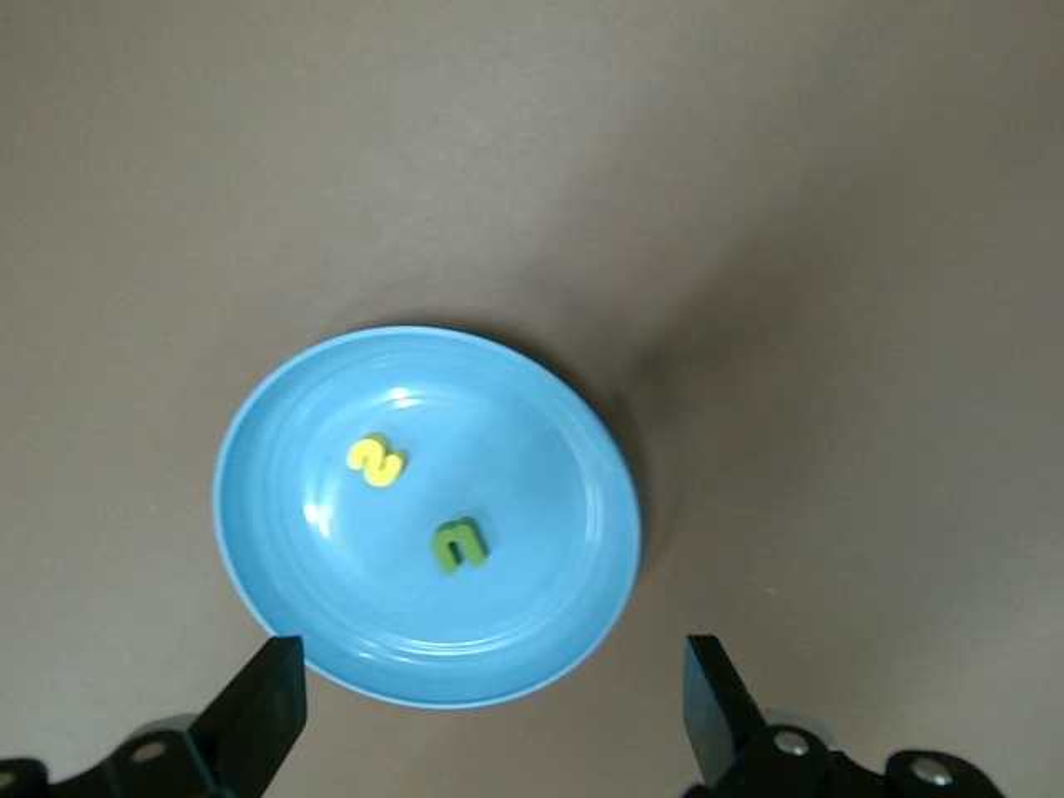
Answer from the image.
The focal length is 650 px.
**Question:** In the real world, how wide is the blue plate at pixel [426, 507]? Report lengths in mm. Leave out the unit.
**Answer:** 196

